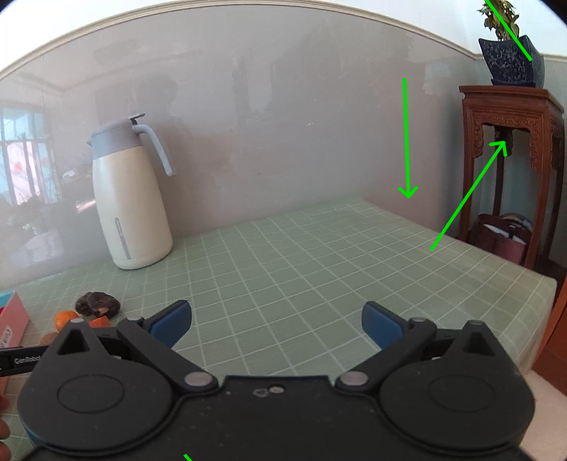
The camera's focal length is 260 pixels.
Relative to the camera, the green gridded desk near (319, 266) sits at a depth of 36.3 cm.
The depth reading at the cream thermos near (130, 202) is 38.6 cm.
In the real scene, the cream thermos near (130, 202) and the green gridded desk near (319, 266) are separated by 31.9 cm, point to point.
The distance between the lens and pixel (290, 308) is 28.6 cm.
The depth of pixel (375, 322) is 11.0 cm.
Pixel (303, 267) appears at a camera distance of 36.6 cm.
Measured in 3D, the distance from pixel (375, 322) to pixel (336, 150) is 57.9 cm.
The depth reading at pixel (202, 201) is 54.7 cm.
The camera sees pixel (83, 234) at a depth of 47.5 cm.
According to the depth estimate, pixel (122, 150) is 36.3 cm from the camera.
